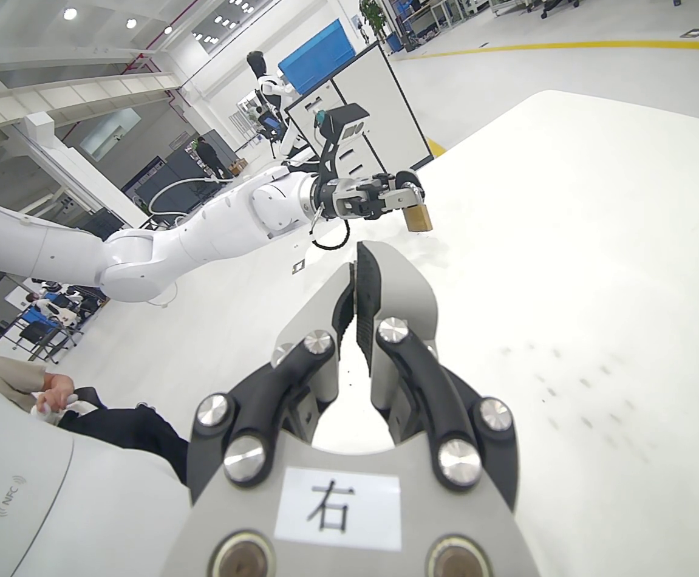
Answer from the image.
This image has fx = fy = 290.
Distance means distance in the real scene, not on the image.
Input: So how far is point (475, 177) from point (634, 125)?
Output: Looks like 19.0 cm.
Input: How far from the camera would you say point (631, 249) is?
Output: The depth is 24.9 cm.
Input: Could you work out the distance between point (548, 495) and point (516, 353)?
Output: Around 10.4 cm, point to point.
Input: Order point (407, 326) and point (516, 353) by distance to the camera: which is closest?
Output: Point (407, 326) is nearer.
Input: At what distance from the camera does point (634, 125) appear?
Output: 31.4 cm.
